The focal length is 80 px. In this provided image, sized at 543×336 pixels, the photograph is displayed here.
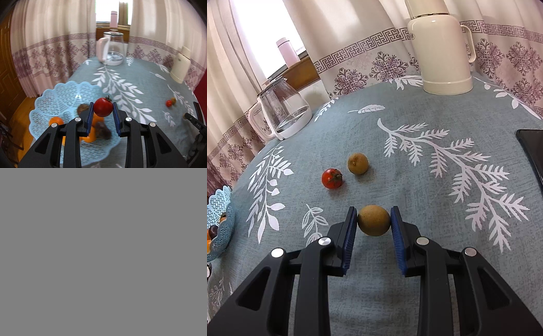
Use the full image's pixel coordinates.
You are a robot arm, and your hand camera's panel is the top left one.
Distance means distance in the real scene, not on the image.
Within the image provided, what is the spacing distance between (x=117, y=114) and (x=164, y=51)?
70.0 centimetres

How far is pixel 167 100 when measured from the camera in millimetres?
248

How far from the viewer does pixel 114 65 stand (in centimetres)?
44.3

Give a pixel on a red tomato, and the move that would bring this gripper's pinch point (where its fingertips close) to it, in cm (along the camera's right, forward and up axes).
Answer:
(103,108), offset (0.1, -2.7, 0.2)

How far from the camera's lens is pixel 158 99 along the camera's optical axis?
0.255m

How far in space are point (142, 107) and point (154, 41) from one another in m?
0.553

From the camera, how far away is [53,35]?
504 millimetres

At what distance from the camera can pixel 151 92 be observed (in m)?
0.281

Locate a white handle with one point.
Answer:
(102, 50)

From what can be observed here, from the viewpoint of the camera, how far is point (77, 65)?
678 millimetres

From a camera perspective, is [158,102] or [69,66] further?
[69,66]

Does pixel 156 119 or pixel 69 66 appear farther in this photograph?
pixel 69 66

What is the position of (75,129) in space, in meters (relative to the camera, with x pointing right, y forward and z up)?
(-0.025, 0.060, -0.040)

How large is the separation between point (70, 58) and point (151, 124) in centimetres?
75.9

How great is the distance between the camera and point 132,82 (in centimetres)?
32.7

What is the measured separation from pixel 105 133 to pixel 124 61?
459 mm

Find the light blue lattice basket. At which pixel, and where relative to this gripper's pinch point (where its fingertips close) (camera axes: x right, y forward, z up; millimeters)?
(54, 98), offset (-138, 66, -4)

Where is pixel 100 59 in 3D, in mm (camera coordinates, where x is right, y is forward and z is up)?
(-11, 401, 133)

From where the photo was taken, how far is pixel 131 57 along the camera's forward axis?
0.554 m
